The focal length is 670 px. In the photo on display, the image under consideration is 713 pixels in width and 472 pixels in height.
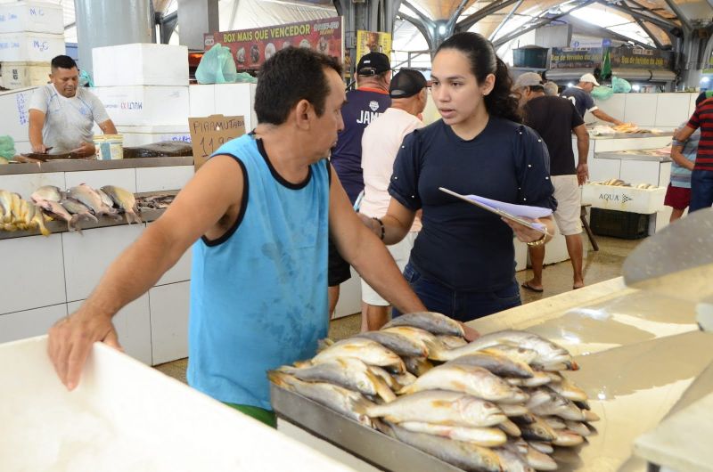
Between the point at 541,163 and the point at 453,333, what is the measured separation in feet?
3.41

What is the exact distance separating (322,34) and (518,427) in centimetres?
744

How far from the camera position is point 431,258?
2.63m

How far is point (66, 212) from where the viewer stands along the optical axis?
3977mm

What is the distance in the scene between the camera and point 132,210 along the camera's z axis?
4.22m

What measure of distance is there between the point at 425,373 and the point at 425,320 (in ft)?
1.08

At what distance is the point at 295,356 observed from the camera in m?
1.97

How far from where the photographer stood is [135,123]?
7012 millimetres

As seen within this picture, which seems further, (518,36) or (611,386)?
(518,36)

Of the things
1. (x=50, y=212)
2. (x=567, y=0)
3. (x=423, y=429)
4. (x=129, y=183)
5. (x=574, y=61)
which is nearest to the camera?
(x=423, y=429)

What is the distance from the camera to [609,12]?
33000mm

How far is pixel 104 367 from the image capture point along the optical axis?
126 centimetres

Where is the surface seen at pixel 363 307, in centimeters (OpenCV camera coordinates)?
(5, 50, 461)

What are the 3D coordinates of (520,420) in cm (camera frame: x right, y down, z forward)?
(32, 36, 130)

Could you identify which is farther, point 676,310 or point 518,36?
point 518,36

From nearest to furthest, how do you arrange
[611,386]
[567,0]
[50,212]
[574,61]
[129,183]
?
[611,386], [50,212], [129,183], [574,61], [567,0]

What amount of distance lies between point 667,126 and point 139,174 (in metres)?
9.06

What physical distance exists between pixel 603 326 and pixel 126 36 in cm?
746

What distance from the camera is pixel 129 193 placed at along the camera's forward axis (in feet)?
14.4

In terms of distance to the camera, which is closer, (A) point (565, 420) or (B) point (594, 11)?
(A) point (565, 420)

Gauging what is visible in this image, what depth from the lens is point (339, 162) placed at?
16.2ft

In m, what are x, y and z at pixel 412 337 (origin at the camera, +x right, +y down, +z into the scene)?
(0.13, 0.24, 1.57)

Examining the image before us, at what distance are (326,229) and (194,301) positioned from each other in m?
0.45
